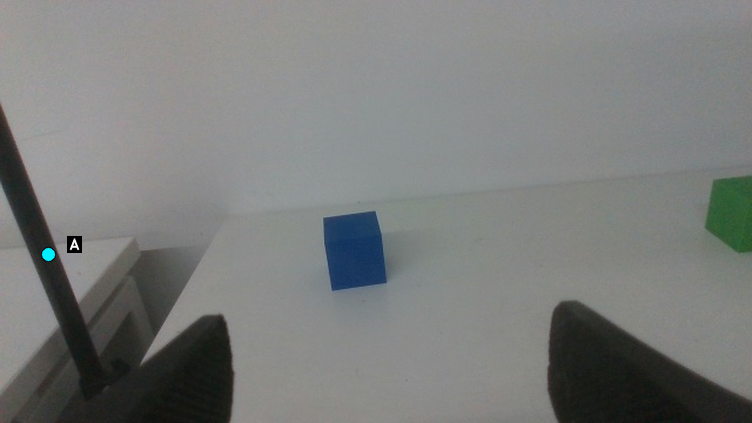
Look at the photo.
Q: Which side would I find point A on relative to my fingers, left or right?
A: For point A, it's left.
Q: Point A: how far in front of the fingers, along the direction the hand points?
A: It's 0.287 meters.
